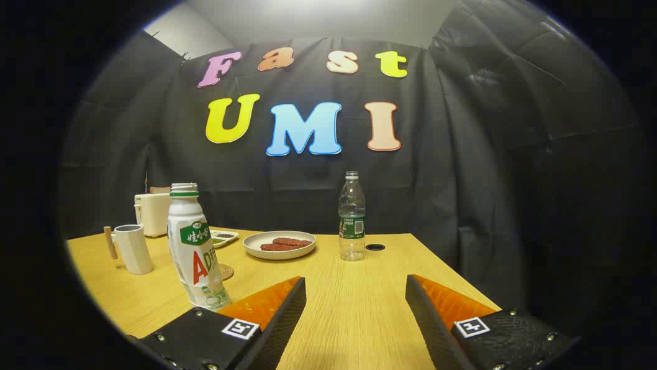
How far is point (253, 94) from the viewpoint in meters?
0.959

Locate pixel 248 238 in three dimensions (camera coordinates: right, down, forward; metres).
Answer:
(-0.231, 0.165, 0.524)

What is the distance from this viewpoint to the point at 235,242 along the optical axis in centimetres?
56.4

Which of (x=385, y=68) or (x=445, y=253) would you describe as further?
(x=385, y=68)

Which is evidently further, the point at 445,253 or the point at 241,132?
the point at 241,132

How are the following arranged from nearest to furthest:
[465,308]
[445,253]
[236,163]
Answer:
1. [465,308]
2. [445,253]
3. [236,163]

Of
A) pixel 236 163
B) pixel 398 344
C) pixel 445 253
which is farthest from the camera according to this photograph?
pixel 236 163

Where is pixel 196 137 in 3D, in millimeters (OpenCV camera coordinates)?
(-762, -322, 952)

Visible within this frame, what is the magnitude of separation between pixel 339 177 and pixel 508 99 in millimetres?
838

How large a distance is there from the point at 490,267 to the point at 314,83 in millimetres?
1266

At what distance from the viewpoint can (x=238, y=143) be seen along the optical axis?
3.046 feet

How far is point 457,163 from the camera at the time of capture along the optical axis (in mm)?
753

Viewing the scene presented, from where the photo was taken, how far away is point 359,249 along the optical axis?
434mm

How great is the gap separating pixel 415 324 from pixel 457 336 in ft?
0.569

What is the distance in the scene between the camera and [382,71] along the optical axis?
96.7 centimetres

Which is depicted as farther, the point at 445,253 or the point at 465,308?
the point at 445,253

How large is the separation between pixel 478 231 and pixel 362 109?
0.825 metres

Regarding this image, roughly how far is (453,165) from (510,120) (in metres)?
0.366

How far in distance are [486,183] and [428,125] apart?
1.431 ft

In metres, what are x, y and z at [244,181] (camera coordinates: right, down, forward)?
(-0.399, -0.022, 0.906)

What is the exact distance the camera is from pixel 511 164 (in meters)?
0.519

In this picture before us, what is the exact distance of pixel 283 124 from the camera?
3.048ft

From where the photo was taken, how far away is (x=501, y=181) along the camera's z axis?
0.564m
